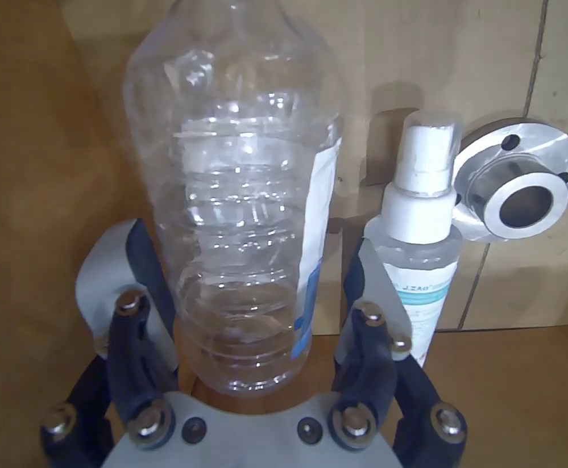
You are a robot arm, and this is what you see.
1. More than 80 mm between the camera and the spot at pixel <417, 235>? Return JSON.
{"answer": true}
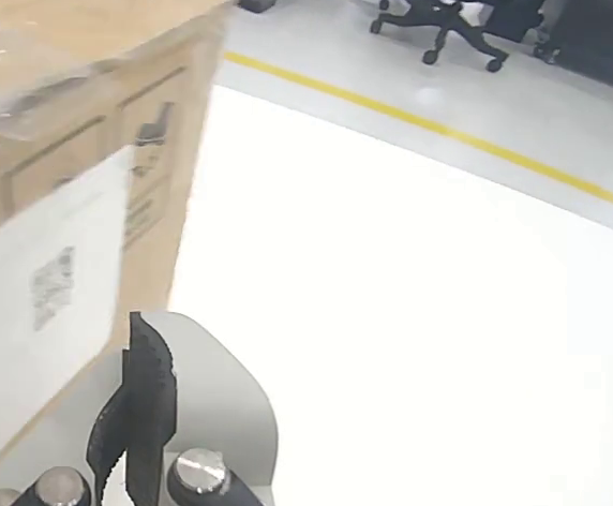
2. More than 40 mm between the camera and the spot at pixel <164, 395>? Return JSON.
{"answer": true}
